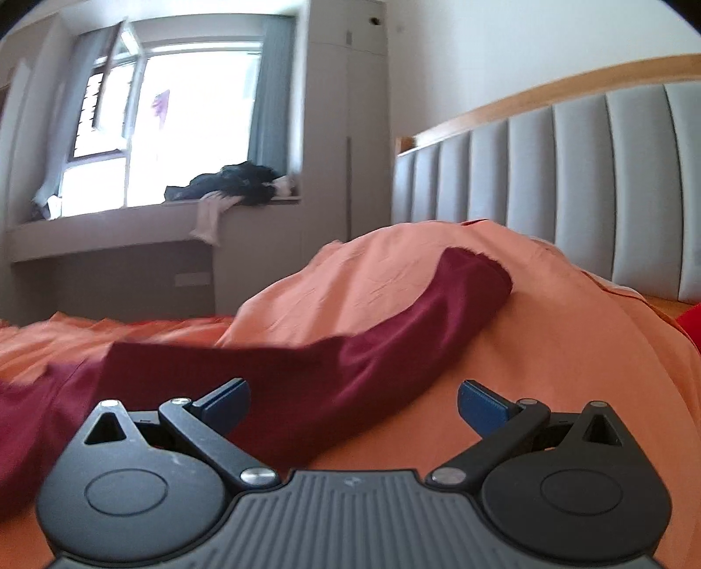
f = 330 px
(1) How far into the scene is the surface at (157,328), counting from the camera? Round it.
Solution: approximately 35 inches
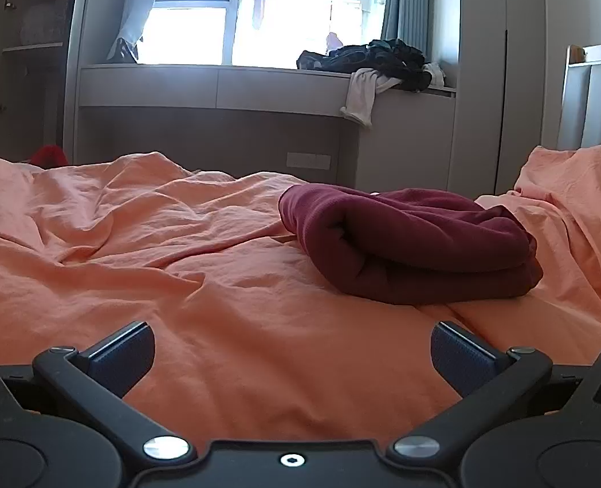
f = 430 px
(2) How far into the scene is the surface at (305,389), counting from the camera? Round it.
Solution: approximately 9 inches
